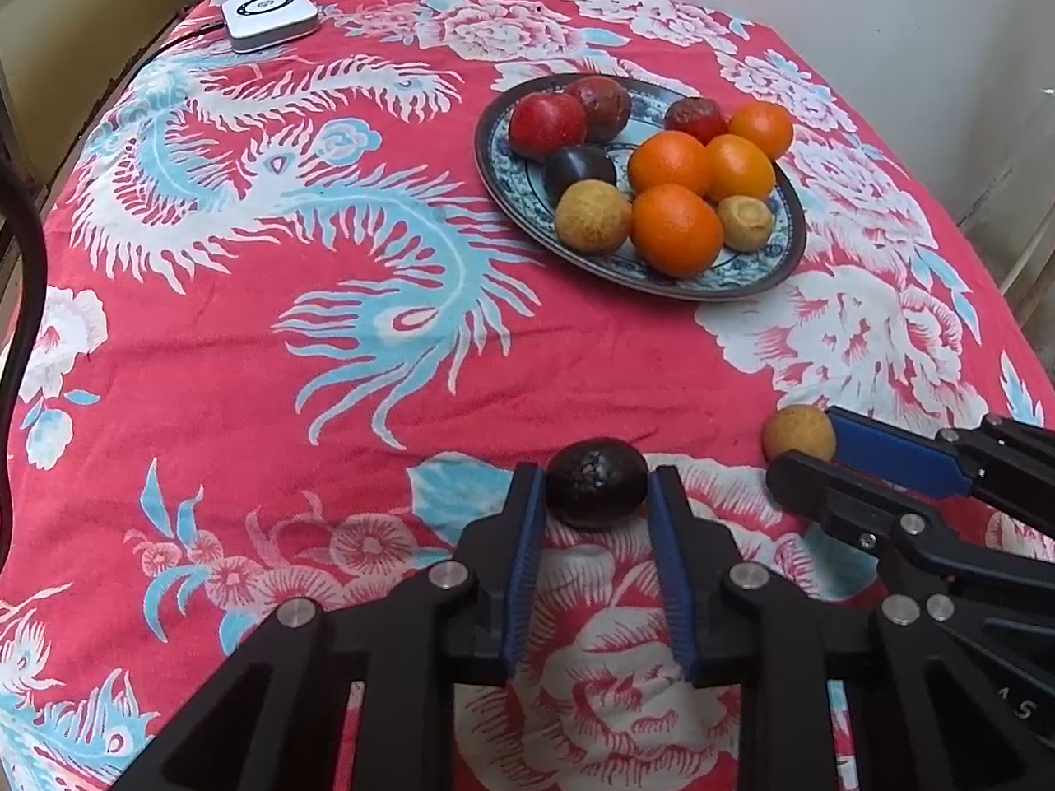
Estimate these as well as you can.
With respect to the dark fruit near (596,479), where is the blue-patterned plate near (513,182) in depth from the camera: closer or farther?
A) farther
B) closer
A
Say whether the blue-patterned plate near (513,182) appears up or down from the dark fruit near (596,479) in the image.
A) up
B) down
A
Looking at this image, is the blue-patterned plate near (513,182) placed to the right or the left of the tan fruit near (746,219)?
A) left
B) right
A
